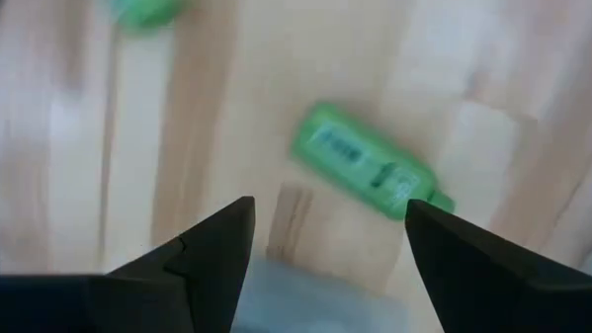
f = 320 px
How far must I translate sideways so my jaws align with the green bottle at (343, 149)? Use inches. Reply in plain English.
The sideways correction needed to align the end effector with the green bottle at (343, 149) is 0.5 inches right.
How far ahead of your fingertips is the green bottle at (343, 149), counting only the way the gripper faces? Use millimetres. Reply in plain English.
The fingertips would draw level with the green bottle at (343, 149) after a forward move of 68 millimetres.
